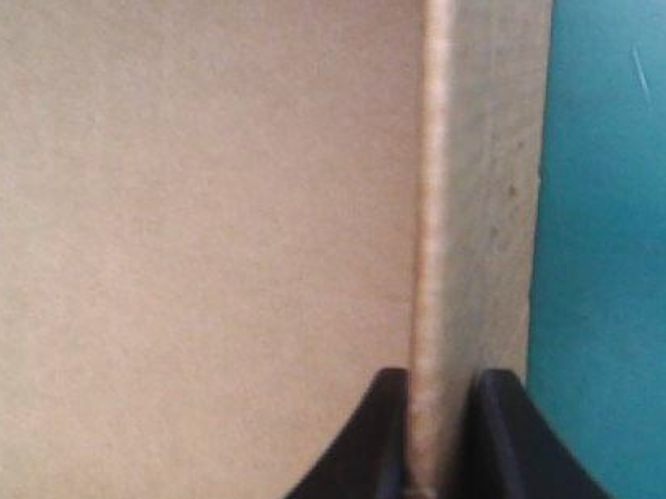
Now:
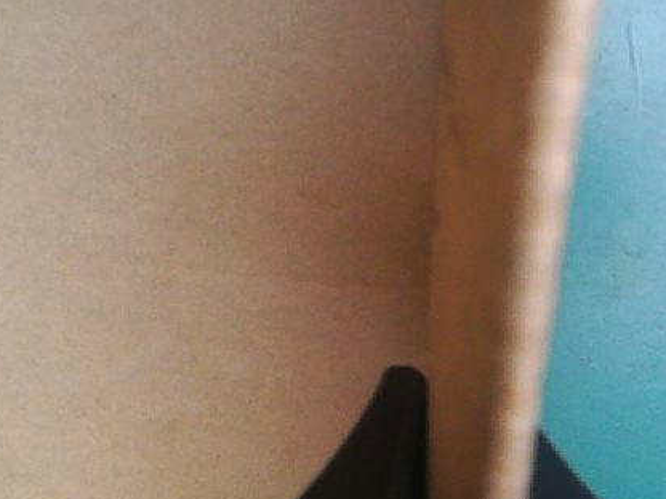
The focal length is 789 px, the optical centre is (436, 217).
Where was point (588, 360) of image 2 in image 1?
[633, 352]
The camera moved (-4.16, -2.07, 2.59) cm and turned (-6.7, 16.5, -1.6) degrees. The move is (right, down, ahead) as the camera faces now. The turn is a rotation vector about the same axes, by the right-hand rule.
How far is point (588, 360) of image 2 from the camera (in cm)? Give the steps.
In image 1: (633, 352)
Lens distortion: small
Corrected for the turn = (633, 352) rotated by (6.7, -16.5, 1.6) degrees = (398, 258)
Disparity in x = 398 - 588 = -190 px
Pixels from centre = 398 - 436 = -38 px
Depth = (focal length * move right - pixels from centre * move ahead) / disparity = (789 * (-4.16) - (-38) * 2.59) / (-190) = (-3282.24 - (-98.42)) / (-190) = -3183.82 / (-190) = 16.8 cm
